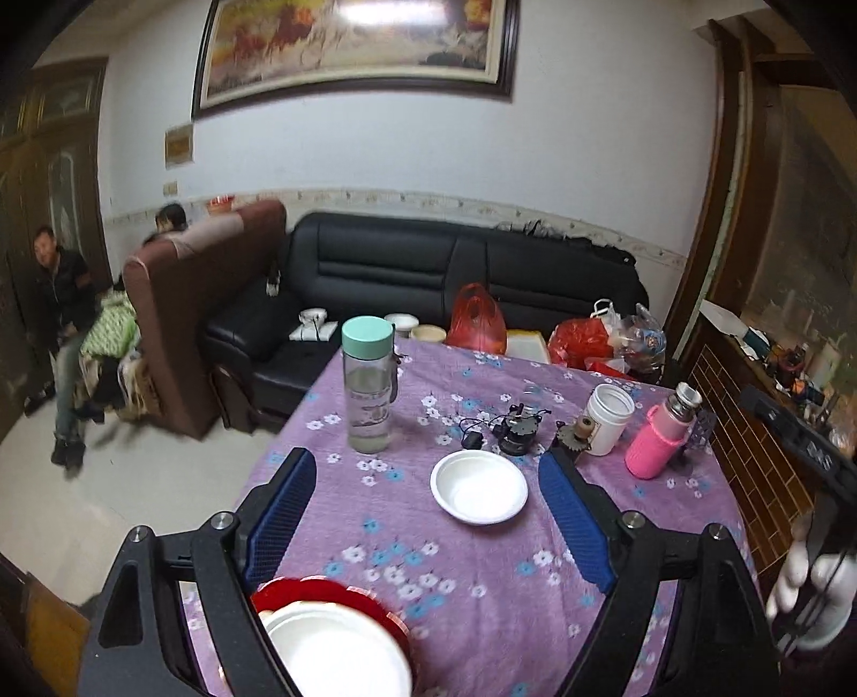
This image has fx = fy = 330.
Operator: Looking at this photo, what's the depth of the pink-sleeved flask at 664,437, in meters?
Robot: 0.428 meters
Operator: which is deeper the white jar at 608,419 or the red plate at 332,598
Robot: the white jar
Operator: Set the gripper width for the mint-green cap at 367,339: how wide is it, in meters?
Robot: 0.063 meters
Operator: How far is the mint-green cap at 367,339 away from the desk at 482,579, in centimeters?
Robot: 33.6 centimeters
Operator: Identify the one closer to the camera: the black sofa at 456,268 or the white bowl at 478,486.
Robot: the white bowl
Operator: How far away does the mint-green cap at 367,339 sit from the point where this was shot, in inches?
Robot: 15.3 inches
